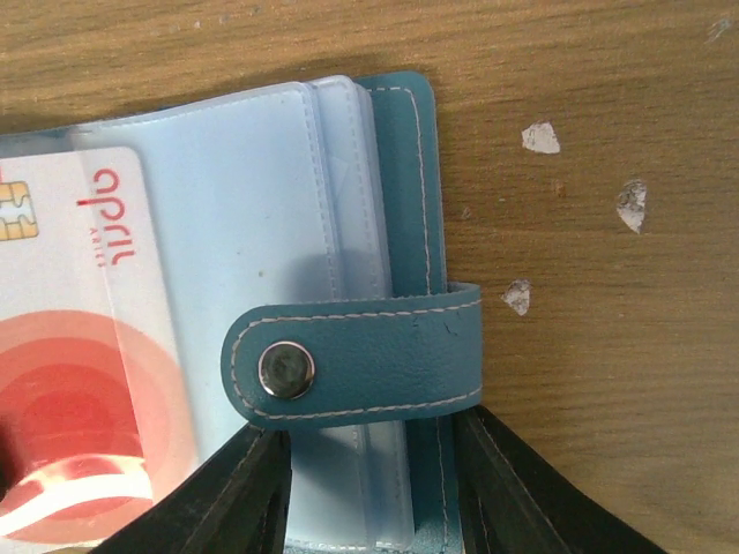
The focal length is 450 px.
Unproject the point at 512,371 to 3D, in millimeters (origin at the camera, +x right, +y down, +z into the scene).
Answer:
(29, 19, 93)

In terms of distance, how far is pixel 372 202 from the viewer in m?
0.08

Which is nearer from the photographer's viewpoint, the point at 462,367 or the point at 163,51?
the point at 462,367

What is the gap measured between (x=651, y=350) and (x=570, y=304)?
18 mm

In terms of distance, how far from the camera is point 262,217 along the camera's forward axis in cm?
8.4

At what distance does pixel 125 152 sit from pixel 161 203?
12 millimetres

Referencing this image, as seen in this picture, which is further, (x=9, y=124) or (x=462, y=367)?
(x=9, y=124)

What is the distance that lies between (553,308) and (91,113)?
11.2cm

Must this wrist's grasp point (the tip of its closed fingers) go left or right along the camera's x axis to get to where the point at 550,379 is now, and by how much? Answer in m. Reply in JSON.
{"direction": "right", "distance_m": 0.036}

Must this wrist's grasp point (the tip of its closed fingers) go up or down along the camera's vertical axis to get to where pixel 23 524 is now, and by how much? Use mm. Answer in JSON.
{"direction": "down", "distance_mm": 23}

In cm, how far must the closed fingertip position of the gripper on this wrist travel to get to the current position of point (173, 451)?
4.3

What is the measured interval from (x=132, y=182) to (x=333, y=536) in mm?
82

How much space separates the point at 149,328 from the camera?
0.09m

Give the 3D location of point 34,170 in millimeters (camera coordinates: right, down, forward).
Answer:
(-68, -22, 90)

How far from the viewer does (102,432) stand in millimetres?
97

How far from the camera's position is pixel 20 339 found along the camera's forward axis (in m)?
0.10

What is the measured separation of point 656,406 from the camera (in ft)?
0.29

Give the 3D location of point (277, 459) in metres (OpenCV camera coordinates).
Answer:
(-0.018, 0.034, 0.085)

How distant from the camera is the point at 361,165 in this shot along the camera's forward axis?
0.08 metres

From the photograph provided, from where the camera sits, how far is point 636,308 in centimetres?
8.7

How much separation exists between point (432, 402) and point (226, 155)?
58 millimetres

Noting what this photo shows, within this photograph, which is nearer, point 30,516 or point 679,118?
point 679,118

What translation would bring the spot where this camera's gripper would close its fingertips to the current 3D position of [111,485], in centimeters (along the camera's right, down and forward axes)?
(-5.8, 1.3, 0.4)

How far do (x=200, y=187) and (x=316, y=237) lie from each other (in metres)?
0.03

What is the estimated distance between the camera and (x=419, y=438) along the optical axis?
91mm
